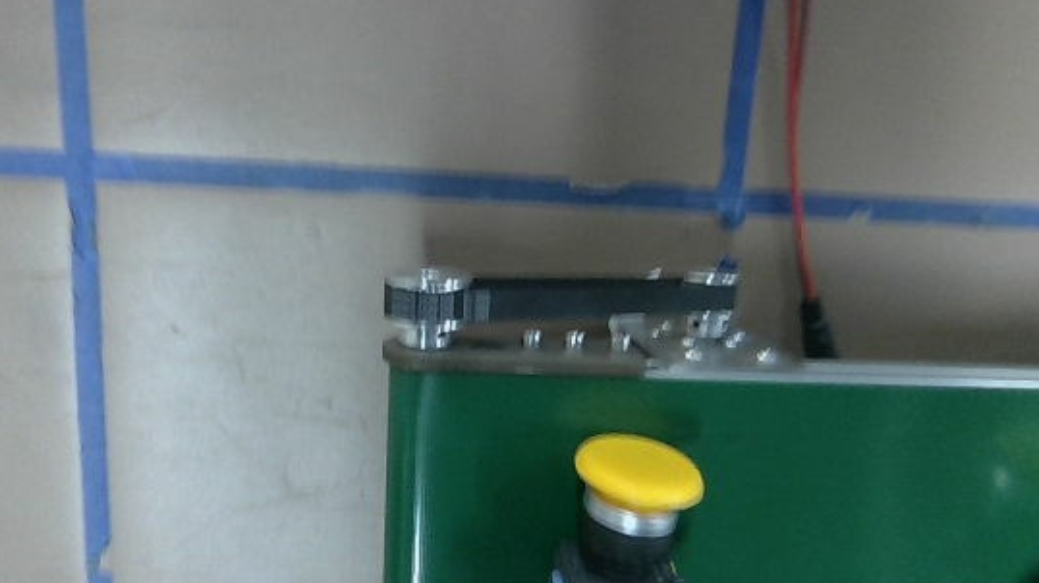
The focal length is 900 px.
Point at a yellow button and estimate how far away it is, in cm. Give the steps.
Location: (640, 475)
Opposite edges: (578, 473), (700, 473)
Apparent size = 700 - 578 = 122 px
Real size ~ 3.7 cm
Depth = focal length * real size / apparent size = 900 * 3.7 / 122 = 27.3 cm
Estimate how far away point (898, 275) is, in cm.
35.6
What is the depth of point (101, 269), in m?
0.326
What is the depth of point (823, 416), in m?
0.288
